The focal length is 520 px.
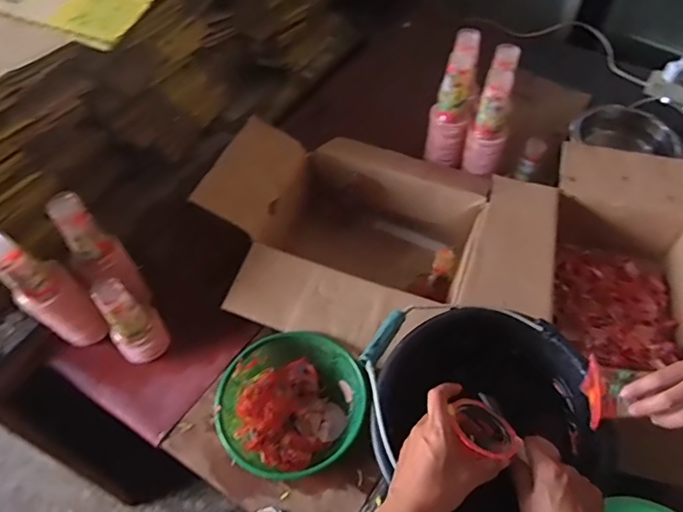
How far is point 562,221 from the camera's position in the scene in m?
0.973

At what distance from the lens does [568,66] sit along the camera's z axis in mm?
1454

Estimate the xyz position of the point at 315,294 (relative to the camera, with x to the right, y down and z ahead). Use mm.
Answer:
(-39, 60, 802)

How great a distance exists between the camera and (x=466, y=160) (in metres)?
0.997

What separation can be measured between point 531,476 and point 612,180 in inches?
24.38

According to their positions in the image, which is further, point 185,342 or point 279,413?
point 185,342

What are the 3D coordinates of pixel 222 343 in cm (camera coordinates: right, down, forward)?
(-20.6, 15.2, 90.8)

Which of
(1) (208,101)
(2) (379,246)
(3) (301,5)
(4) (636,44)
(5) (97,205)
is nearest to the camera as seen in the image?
(5) (97,205)

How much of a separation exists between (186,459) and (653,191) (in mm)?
884

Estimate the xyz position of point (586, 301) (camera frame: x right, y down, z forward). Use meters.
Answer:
(0.432, 0.080, 0.890)

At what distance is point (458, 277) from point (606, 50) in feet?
2.963

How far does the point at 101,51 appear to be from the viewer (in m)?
0.821

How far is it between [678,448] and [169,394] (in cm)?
76.1

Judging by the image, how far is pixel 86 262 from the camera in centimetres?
77.7

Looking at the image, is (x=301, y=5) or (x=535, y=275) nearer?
(x=535, y=275)

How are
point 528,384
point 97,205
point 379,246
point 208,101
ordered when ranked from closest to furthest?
point 528,384
point 97,205
point 379,246
point 208,101

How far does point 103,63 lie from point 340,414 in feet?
2.185

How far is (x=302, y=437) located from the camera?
772mm

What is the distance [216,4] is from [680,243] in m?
1.001

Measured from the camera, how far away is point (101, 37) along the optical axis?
2.701 ft

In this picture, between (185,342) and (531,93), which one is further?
(531,93)

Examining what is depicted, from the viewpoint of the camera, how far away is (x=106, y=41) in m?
0.821

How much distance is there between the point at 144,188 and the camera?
93.2 cm
